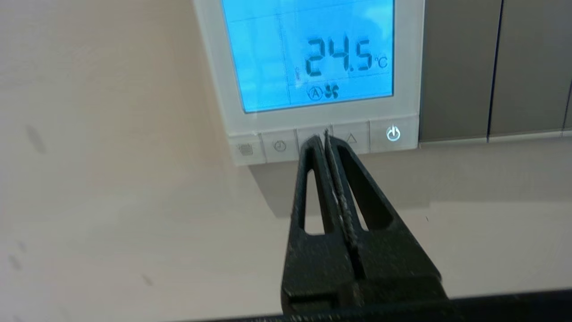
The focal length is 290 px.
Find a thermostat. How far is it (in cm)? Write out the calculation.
Position in the image: (314, 59)
Endpoints: (214, 82), (420, 82)
Span in the image = 420 - 214 = 206 px
Physical span ~ 8.3 cm
Distance = focal length * physical span / span in the image = 290 * 8.3 / 206 = 11.7 cm
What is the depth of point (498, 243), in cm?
16.5
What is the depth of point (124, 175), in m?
0.161
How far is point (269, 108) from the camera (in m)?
0.122
